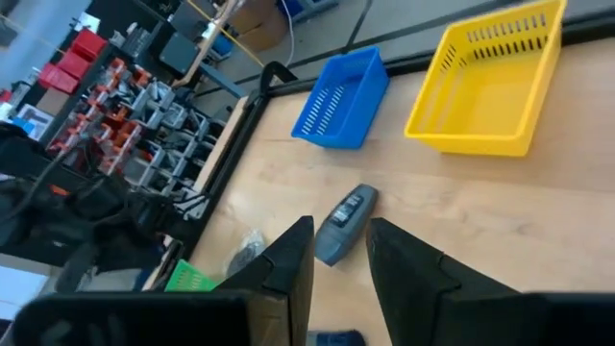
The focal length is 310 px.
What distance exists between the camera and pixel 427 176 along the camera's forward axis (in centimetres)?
35.7

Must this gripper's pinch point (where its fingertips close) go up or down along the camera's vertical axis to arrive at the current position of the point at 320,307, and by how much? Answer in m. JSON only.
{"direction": "down", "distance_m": 0.141}

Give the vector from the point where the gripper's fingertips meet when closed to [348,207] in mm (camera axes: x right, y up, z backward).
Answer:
(36, -20, -268)

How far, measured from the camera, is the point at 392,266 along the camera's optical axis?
8.0 cm

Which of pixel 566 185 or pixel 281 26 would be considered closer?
pixel 566 185

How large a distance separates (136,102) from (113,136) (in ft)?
0.950

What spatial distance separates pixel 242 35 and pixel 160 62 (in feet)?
5.848

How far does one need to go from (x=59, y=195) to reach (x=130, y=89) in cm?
186.4

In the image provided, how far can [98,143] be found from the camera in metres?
1.979

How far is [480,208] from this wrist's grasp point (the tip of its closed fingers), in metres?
0.247

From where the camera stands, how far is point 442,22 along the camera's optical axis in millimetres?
1709

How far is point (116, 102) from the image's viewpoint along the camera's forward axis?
1.935m

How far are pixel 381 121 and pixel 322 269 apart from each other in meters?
0.224

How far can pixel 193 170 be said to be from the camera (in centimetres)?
224.3

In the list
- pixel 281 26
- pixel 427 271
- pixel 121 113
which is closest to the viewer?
pixel 427 271

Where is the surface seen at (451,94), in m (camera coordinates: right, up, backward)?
(0.168, 0.095, -0.366)

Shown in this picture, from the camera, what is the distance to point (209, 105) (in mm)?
3836

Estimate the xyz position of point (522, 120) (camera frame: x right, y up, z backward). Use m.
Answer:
(0.174, 0.045, -0.251)

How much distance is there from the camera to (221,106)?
353.7 cm

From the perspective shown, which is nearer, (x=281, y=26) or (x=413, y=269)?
(x=413, y=269)

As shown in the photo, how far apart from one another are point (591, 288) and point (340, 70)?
0.422m

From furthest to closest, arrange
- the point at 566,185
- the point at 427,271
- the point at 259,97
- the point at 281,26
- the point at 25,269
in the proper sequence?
the point at 25,269 → the point at 281,26 → the point at 259,97 → the point at 566,185 → the point at 427,271

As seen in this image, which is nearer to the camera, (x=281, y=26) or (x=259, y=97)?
(x=259, y=97)

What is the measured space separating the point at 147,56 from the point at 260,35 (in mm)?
1675

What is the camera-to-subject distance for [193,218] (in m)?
0.680

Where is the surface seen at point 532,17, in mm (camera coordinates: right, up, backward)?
(222, 156, -306)

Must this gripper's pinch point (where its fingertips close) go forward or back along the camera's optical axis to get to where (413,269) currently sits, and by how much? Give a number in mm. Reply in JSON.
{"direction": "back", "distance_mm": 41}
